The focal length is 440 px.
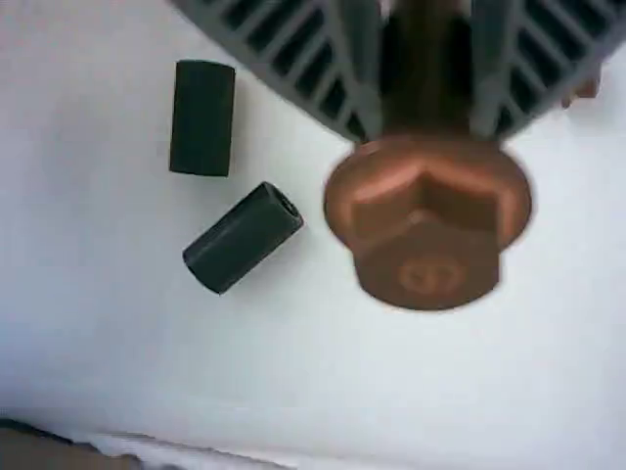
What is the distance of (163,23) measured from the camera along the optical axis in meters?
0.256

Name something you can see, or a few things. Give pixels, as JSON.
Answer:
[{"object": "copper bolt", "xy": [426, 227]}]

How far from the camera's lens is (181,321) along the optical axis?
26.9cm

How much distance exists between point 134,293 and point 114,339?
0.029 meters

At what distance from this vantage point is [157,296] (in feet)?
0.874

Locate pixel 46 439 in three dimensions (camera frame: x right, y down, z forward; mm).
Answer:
(-147, 120, 255)

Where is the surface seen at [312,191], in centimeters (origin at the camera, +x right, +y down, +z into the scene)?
(0.6, -2.3, 27.6)

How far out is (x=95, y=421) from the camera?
0.264 metres

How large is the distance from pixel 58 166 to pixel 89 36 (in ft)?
0.246

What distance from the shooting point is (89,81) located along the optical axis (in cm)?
25.3

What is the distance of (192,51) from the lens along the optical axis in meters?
0.259

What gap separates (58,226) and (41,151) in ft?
0.141

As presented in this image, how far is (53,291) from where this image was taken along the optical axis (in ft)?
0.844

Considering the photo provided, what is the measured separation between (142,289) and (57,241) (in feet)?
0.178

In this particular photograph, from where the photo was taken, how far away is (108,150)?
25.7 cm
